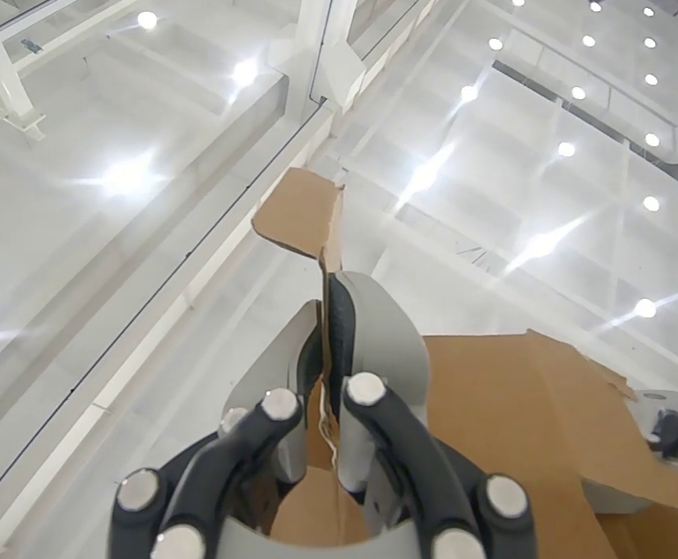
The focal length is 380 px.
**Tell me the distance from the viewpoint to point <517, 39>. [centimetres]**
631 cm

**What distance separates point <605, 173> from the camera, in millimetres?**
5560 mm

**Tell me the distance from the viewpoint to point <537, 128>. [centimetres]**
580 cm

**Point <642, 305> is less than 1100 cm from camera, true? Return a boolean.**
True

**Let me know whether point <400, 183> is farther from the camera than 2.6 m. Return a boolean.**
True

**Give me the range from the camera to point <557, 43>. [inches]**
244 in

